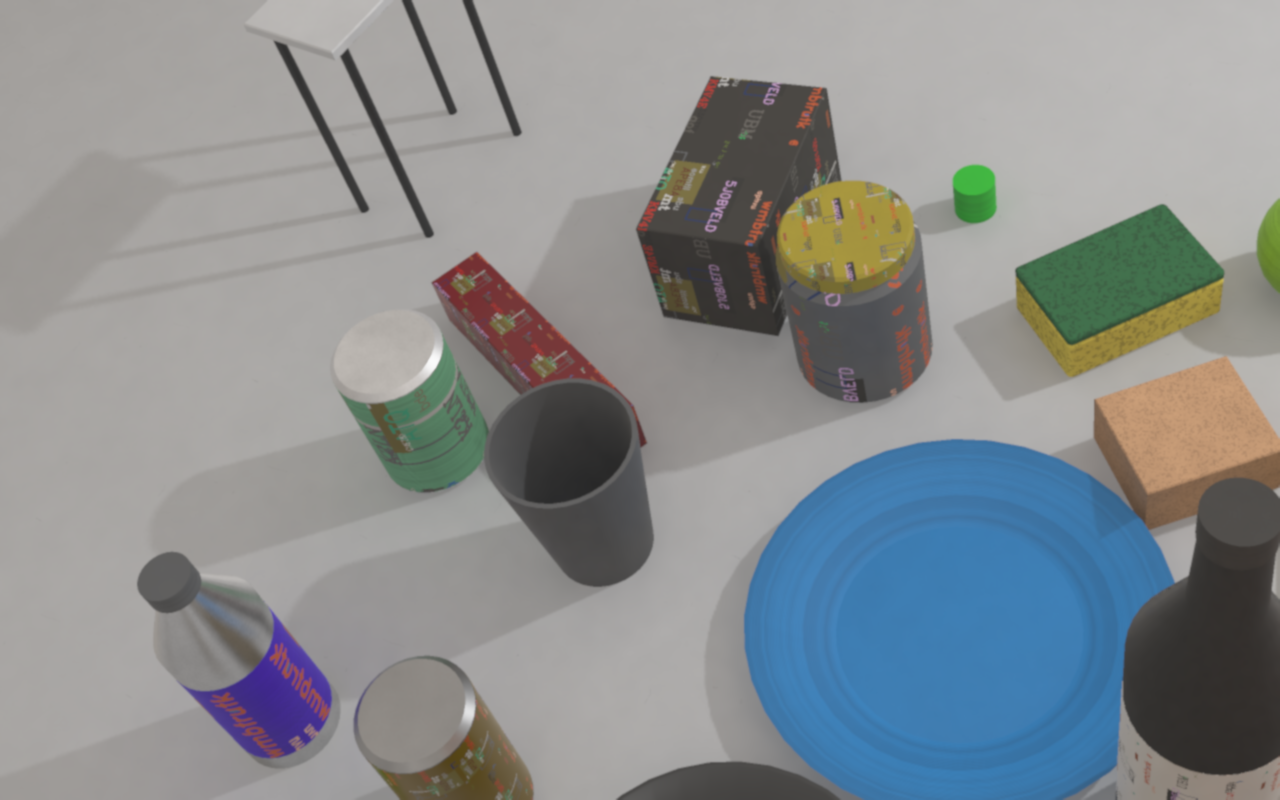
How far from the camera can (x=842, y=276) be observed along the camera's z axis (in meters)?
0.921

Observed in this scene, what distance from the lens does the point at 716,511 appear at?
990 mm

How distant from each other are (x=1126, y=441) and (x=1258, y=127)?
0.309m

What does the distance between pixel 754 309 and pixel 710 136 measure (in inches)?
4.77

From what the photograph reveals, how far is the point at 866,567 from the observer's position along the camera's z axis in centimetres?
93.9

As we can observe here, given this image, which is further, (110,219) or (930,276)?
(110,219)

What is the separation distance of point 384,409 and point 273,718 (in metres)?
0.196

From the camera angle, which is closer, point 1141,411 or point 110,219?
point 1141,411

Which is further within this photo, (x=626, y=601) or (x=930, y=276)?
(x=930, y=276)

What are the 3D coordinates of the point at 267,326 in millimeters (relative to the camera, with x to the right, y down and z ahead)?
(-278, -55, 1173)

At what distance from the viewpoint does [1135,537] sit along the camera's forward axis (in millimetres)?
895

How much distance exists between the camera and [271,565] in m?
1.040

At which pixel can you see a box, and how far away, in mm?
(1184, 439), 902 mm

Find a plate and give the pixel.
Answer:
(951, 623)

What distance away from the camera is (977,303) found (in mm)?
1044

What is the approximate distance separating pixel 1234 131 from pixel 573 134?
48.4cm

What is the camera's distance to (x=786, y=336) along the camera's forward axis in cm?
106.2

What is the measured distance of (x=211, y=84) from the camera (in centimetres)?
136.5

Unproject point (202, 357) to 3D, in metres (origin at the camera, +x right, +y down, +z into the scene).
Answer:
(-0.325, -0.032, 1.168)
